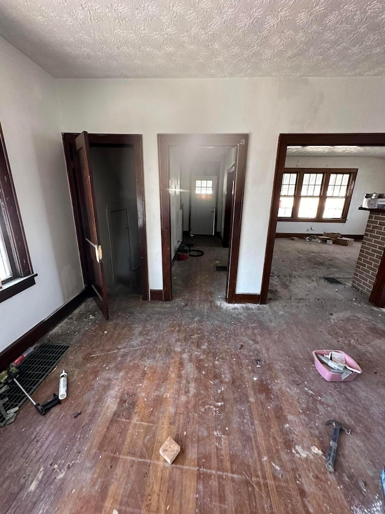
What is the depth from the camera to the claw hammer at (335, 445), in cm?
124.5
